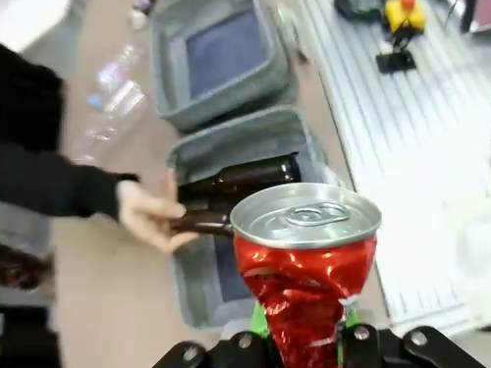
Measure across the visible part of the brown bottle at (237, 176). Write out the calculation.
Real size ≈ 4.4 cm
Opposite edges: (235, 165), (241, 194)
Size in the image = √((241 − 235)² + (194 − 165)²) = 30 px
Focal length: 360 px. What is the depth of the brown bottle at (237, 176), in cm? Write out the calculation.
Distance from the camera = focal length × real size ÷ size in the image = 360 × 4.4 ÷ 30 = 52.8 cm
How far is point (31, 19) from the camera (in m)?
1.00
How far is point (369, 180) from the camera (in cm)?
66.1
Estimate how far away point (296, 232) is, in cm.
11.9
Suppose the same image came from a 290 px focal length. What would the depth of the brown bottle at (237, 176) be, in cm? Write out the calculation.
Distance from the camera = focal length × real size ÷ size in the image = 290 × 4.4 ÷ 30 = 42.5 cm
